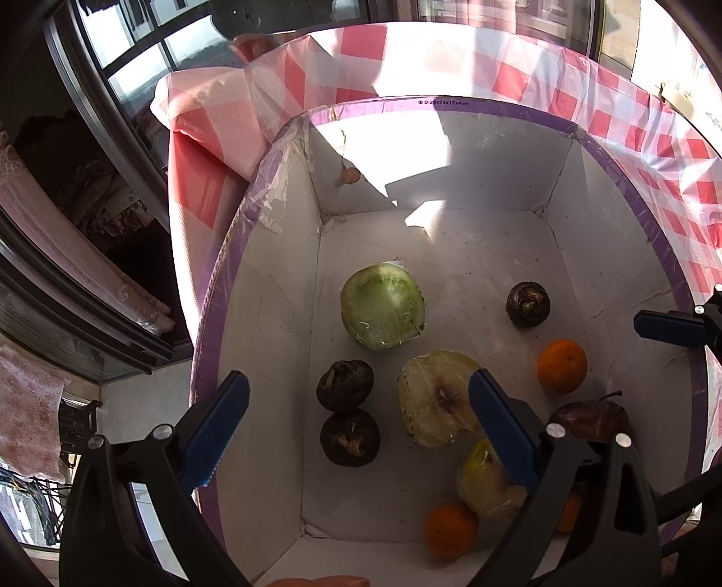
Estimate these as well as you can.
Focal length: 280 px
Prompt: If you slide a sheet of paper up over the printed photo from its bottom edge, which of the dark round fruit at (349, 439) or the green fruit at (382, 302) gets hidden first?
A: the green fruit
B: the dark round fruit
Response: B

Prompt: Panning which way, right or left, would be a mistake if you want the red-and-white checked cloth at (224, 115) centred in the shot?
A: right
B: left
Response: A

